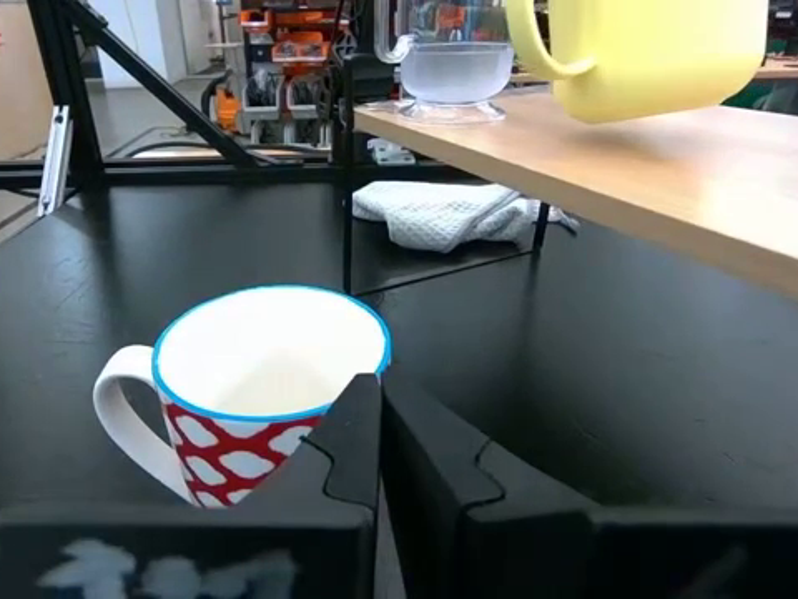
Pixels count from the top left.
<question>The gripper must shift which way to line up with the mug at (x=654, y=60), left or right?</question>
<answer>right</answer>
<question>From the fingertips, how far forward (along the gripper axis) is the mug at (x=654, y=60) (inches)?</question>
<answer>5.9 in</answer>
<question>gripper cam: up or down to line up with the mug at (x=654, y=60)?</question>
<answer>up</answer>
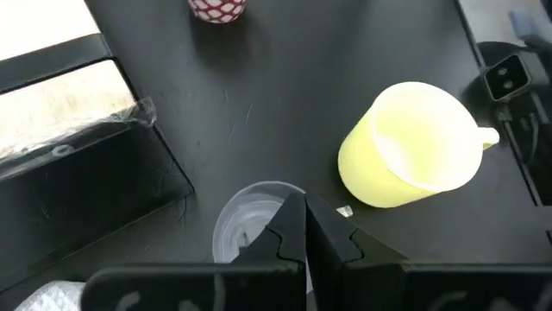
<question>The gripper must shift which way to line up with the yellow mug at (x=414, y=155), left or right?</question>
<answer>right</answer>
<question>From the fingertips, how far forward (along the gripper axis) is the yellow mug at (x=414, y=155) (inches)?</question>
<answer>5.7 in</answer>
